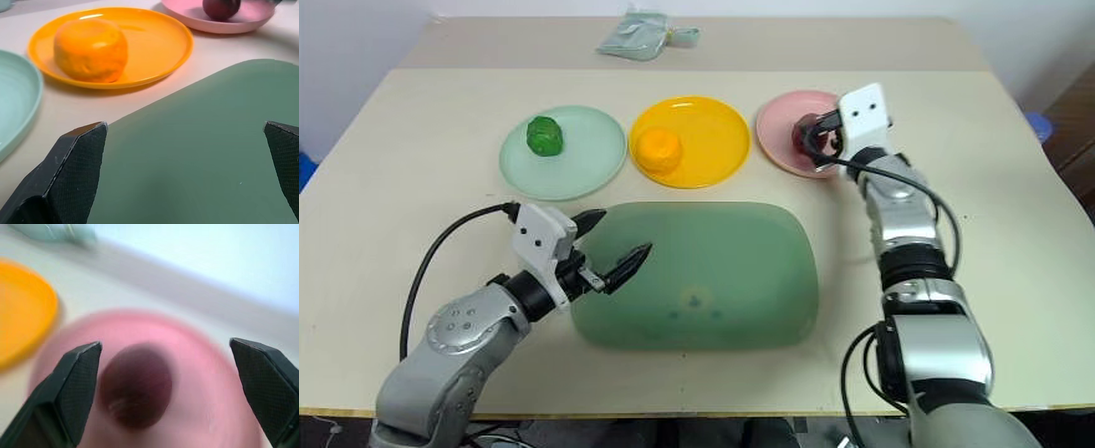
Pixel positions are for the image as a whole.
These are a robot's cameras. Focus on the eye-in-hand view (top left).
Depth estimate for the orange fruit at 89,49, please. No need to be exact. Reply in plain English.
Looking through the camera, the orange fruit at 89,49 is about 0.21 meters away.
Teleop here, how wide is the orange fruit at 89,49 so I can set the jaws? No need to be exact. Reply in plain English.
The breadth of the orange fruit at 89,49 is about 0.07 meters.
